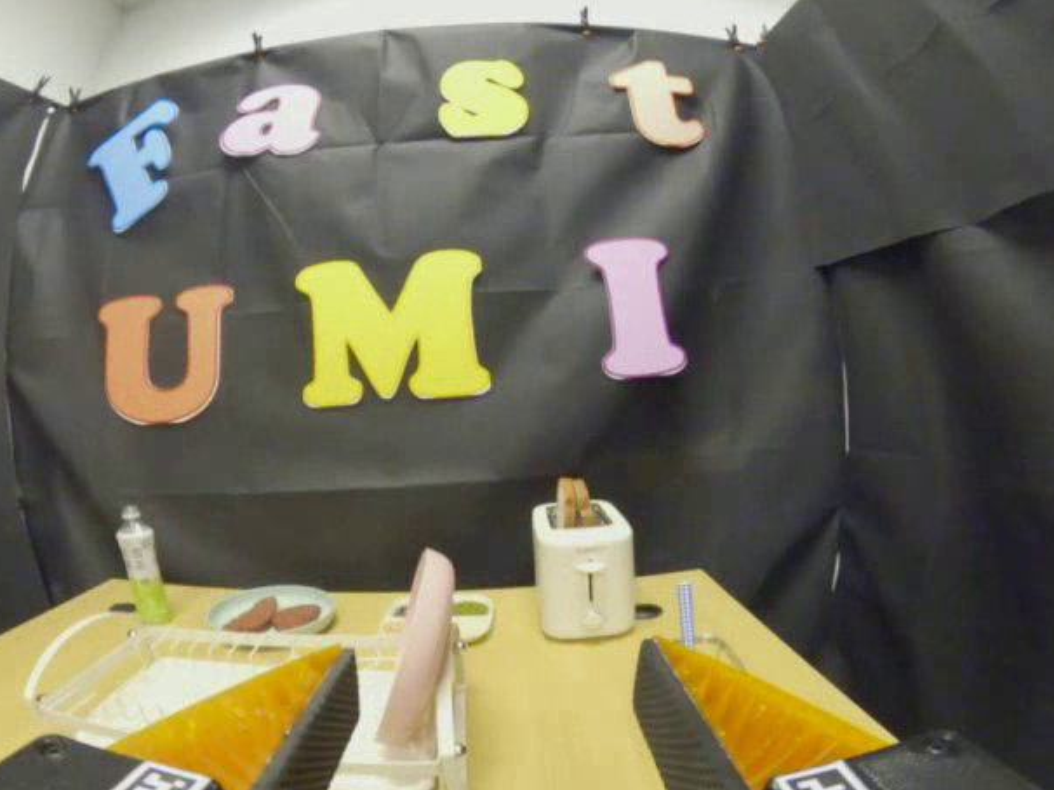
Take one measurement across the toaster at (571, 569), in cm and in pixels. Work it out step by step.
True size ~ 11.9 cm
Edge pixels: (536, 572), (632, 565)
Size in the image = sqrt((632 - 536)**2 + (572 - 565)**2) = 96 px
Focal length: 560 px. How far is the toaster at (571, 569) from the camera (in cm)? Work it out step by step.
Distance from the camera = focal length * true size / size in the image = 560 * 11.9 / 96 = 69.4 cm
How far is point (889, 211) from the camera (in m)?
0.747
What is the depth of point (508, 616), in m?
0.782
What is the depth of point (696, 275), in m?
1.004
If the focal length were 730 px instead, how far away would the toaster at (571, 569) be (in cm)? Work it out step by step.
Distance from the camera = focal length * true size / size in the image = 730 * 11.9 / 96 = 90.5 cm
